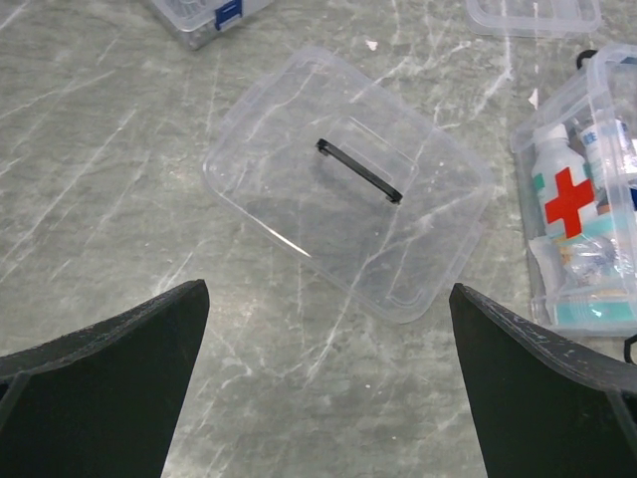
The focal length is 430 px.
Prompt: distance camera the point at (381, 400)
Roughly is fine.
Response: 34 cm

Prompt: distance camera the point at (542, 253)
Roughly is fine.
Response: 38 cm

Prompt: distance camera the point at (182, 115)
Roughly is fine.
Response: 37 cm

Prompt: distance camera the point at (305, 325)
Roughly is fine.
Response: 34 cm

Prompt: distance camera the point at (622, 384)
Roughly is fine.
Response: 6 cm

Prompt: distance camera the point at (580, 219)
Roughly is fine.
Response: 33 cm

